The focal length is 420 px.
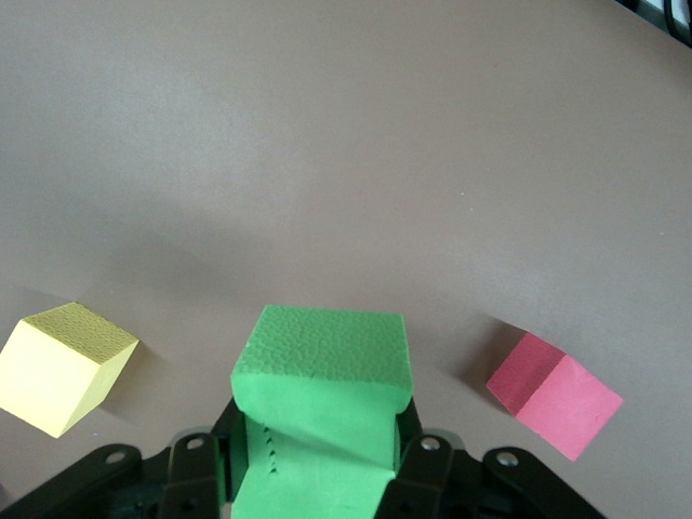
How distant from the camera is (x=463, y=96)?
0.330 metres

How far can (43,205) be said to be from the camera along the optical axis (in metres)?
0.325

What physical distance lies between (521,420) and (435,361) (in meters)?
0.081

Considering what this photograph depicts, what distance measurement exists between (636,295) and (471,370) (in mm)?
155

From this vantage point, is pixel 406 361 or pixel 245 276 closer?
pixel 406 361

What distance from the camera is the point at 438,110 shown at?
13.02 inches

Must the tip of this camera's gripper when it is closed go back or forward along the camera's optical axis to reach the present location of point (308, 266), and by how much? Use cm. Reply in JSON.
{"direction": "forward", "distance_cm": 17.6}

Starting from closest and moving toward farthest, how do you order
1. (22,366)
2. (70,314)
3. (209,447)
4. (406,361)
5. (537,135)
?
(209,447), (406,361), (22,366), (70,314), (537,135)

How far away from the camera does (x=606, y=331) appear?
358mm

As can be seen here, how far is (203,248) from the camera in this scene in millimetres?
334

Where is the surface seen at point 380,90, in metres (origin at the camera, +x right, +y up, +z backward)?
(0.024, 0.136, -0.327)

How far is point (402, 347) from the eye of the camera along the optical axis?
0.489ft

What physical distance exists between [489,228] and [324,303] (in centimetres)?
14.8

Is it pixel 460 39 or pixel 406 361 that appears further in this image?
pixel 460 39

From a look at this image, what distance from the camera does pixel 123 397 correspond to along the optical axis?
0.345 m

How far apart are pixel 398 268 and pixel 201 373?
0.604 feet

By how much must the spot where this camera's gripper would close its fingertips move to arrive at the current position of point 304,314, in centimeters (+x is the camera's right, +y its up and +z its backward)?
(-0.7, 4.3, -0.2)

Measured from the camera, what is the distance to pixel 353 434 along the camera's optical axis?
0.137m

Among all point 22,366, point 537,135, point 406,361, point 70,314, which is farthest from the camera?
point 537,135

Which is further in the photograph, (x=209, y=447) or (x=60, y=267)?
(x=60, y=267)

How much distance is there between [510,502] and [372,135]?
11.13 inches

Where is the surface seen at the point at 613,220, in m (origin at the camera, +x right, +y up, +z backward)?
(0.220, 0.037, -0.347)

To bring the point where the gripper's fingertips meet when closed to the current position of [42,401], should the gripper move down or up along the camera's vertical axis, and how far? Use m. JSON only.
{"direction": "down", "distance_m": 0.031}

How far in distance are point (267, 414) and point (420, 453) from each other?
5.2cm

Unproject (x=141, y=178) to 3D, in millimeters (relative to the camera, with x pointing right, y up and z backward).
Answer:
(-163, 67, -326)

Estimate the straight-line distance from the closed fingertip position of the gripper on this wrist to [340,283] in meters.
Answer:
0.184

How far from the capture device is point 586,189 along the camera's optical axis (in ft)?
1.126
